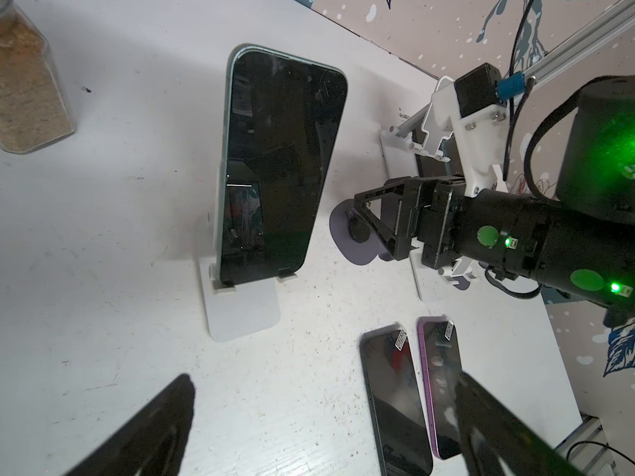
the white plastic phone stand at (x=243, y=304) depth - 9.8 inches
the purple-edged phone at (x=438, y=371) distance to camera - 13.9 inches
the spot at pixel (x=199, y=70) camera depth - 12.0 inches
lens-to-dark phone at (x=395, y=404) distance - 12.1 inches
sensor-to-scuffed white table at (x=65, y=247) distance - 8.1 inches
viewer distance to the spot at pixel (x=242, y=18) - 14.2 inches
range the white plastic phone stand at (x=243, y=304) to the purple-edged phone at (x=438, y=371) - 10.7 inches
